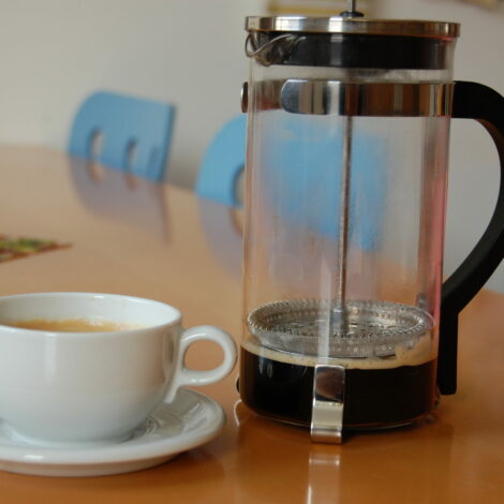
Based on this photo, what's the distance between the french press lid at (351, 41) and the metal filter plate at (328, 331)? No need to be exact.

About 152 millimetres apart.

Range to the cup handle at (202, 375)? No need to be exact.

768 millimetres.

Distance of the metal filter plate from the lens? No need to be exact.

Roughly 799 millimetres from the viewpoint.

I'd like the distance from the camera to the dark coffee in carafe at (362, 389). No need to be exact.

Looks like 774 millimetres.

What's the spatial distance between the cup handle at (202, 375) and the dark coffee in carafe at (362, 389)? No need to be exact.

81 millimetres or so.

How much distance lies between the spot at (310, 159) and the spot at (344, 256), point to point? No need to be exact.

Best guess: 54 millimetres.

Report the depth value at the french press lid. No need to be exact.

The french press lid sits about 755 millimetres away.

